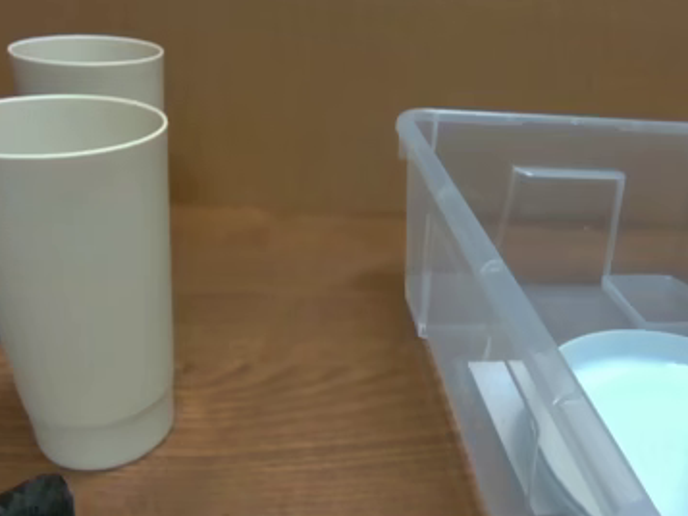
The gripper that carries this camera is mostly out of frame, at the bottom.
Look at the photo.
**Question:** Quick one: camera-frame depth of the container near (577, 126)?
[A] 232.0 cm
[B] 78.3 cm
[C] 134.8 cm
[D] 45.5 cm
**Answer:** [D]

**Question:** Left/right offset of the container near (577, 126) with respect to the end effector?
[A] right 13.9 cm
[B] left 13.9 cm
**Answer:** [A]

